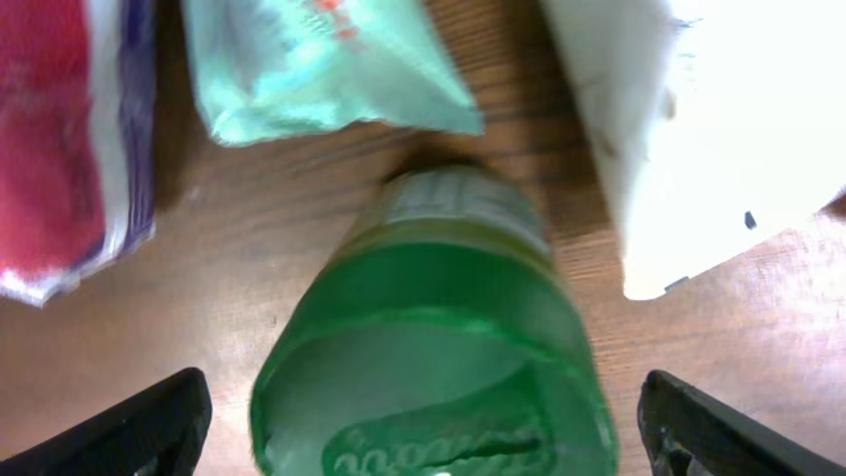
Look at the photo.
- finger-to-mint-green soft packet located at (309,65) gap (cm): 7.6
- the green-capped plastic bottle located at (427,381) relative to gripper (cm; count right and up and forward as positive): 0.2, 1.7, -1.5
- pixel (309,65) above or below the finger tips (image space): above
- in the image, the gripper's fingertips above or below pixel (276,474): above
